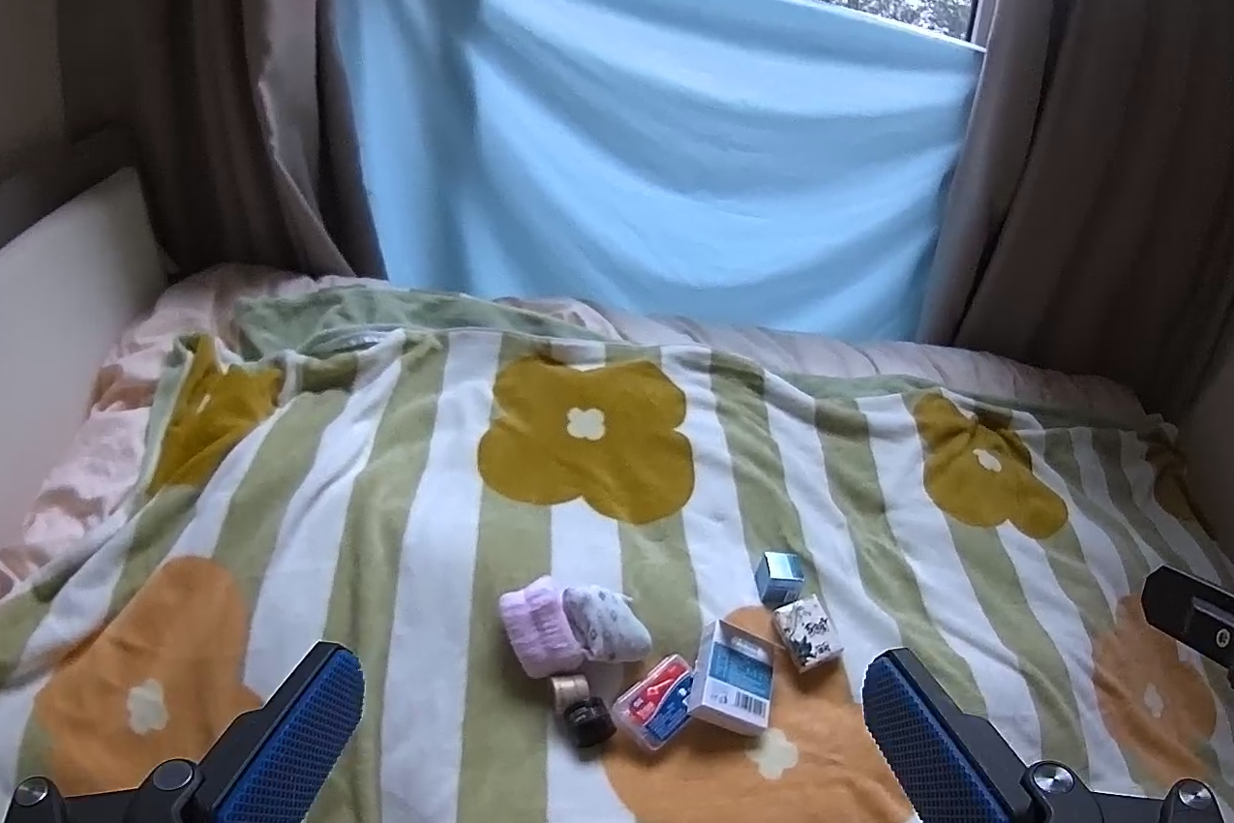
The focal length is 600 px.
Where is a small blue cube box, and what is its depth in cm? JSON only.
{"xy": [780, 579], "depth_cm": 55.7}
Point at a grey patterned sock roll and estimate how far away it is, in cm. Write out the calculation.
Location: (608, 623)
Edge pixels: (586, 586), (627, 662)
Size in the image = sqrt((627 - 586)^2 + (662 - 586)^2) = 86 px
Real size: about 7.4 cm
Depth = focal length * real size / size in the image = 600 * 7.4 / 86 = 51.6 cm
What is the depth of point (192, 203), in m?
0.731
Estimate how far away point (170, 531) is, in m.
0.467
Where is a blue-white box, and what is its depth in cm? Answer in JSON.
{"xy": [737, 688], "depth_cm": 47.4}
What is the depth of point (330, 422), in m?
0.612
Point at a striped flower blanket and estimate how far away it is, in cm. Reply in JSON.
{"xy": [441, 587], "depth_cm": 51.9}
